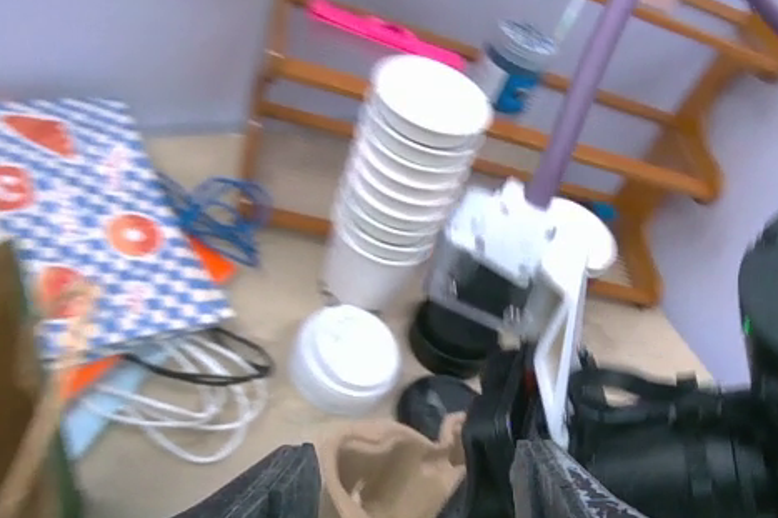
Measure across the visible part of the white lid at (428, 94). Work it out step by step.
Real span ≈ 9.1 cm
Endpoints: (373, 69), (490, 122)
Span in pixels = √((490 − 373)² + (122 − 69)²) = 128 px
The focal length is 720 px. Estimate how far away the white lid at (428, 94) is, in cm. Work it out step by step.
Distance from the camera = focal length × real span / span in pixels = 720 × 9.1 / 128 = 51.2 cm
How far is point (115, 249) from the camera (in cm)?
57.7
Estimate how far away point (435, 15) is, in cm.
76.6
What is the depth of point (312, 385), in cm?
59.5
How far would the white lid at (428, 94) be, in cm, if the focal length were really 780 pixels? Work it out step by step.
Distance from the camera = focal length × real span / span in pixels = 780 × 9.1 / 128 = 55.5 cm
